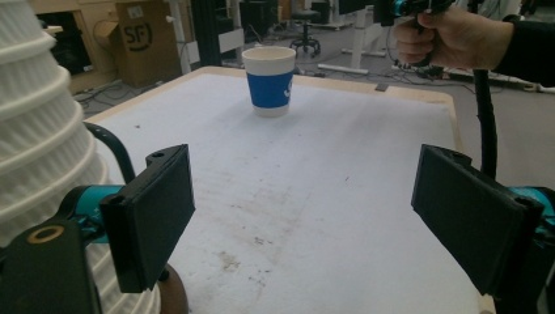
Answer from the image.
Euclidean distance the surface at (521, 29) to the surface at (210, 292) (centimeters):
45.3
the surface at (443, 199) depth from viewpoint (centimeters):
8.6
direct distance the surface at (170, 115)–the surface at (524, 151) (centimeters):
197.8
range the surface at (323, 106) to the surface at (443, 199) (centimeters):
40.6
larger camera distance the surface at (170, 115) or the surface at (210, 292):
surface at (170, 115)
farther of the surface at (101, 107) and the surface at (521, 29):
surface at (101, 107)
